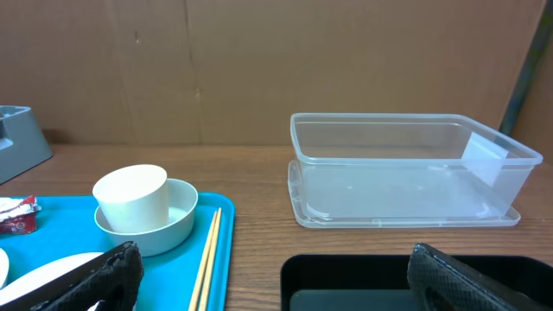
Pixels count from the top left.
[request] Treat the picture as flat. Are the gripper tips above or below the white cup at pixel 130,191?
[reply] Below
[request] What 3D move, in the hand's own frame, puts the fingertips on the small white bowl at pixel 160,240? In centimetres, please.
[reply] 13.3 left, 15.3 down, 17.9 forward
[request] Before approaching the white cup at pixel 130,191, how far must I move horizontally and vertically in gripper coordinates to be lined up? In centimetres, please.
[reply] 16.3 left, 9.7 down
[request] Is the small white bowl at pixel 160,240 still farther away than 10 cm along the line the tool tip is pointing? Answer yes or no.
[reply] Yes
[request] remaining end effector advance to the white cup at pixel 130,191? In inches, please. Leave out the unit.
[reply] 7.7
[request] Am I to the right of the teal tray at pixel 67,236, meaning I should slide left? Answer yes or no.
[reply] Yes
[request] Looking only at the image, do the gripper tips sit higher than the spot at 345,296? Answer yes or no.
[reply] Yes
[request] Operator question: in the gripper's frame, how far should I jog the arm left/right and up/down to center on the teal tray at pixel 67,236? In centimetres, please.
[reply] 27.2 left, 17.8 down
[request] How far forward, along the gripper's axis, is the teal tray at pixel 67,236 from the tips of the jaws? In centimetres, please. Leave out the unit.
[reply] 21.3
